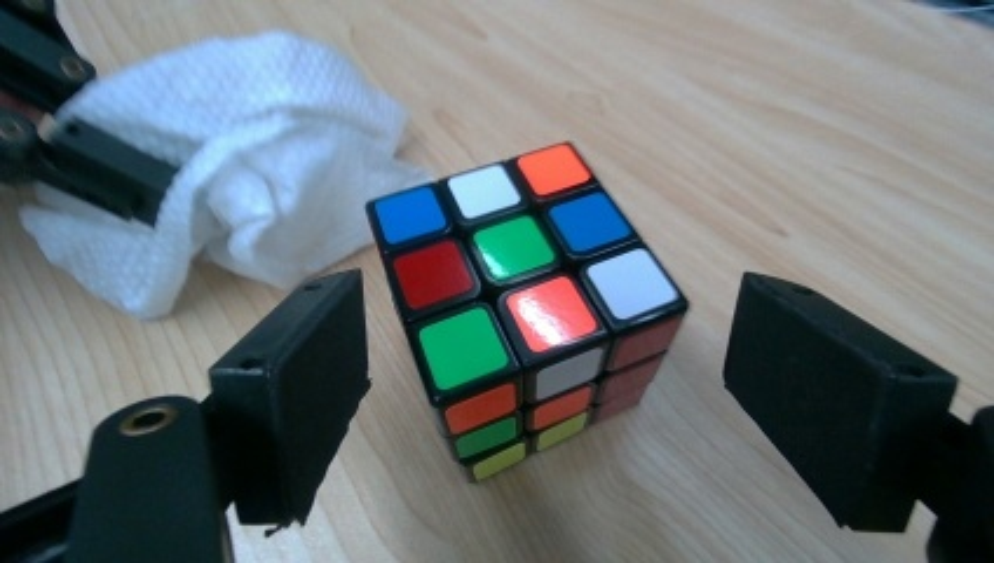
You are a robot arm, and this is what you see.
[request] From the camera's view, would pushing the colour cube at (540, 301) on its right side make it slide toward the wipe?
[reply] yes
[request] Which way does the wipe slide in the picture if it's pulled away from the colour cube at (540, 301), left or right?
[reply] left
